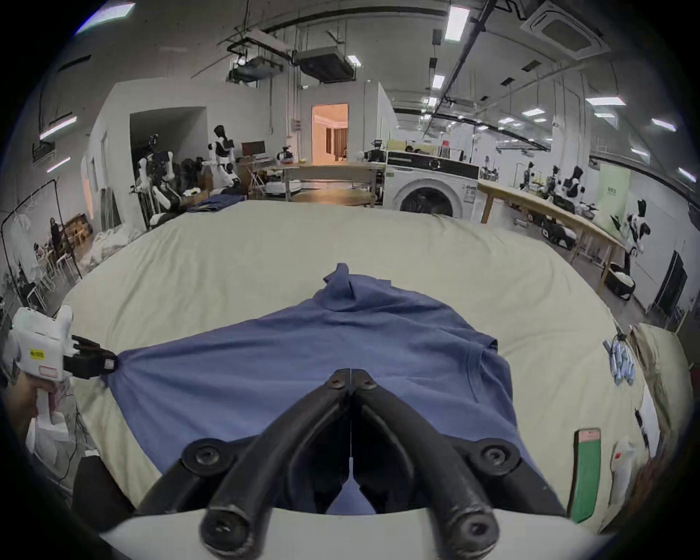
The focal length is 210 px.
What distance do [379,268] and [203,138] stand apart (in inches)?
216.37

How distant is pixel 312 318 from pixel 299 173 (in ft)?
4.710

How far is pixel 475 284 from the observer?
41.1cm

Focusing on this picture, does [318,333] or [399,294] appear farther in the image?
[399,294]

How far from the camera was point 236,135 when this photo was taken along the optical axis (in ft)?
12.796

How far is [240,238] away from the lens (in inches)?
23.08

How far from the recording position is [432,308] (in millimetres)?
316

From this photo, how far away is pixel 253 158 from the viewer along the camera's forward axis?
4.225 meters

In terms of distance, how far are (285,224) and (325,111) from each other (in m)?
6.631

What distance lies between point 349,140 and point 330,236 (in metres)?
6.065

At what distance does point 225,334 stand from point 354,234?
1.479ft

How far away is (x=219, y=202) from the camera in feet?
3.005

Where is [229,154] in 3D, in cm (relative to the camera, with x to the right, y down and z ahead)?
(-219.1, -228.8, 289.5)

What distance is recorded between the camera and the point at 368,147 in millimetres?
5206

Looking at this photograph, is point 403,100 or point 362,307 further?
point 403,100

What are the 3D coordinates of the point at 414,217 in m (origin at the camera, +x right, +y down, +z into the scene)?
(0.264, -0.255, 0.801)

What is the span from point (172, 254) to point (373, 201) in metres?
1.434

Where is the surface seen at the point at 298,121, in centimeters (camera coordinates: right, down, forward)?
(-155.9, -480.9, 496.0)

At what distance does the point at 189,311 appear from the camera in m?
0.313

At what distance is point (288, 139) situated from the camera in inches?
193.13

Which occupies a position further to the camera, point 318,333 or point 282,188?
point 282,188

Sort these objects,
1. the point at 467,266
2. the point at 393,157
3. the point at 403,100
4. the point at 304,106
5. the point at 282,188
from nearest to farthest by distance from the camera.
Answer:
the point at 467,266
the point at 393,157
the point at 282,188
the point at 304,106
the point at 403,100

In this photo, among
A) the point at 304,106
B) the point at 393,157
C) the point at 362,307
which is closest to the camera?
the point at 362,307
